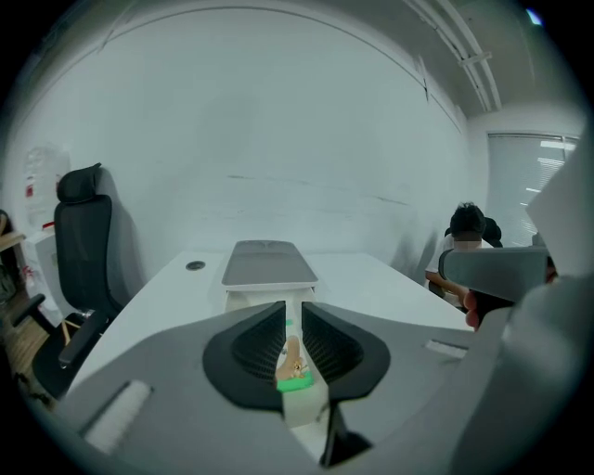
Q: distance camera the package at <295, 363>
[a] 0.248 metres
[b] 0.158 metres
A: b
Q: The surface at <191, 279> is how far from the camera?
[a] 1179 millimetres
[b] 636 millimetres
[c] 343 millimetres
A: c
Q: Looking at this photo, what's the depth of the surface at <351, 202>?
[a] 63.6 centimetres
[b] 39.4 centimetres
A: a
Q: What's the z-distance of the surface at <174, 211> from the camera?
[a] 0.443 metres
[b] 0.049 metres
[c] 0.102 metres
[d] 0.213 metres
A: a
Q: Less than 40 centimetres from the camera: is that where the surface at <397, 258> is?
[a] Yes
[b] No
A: b
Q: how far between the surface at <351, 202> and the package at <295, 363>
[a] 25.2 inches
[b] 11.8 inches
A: a
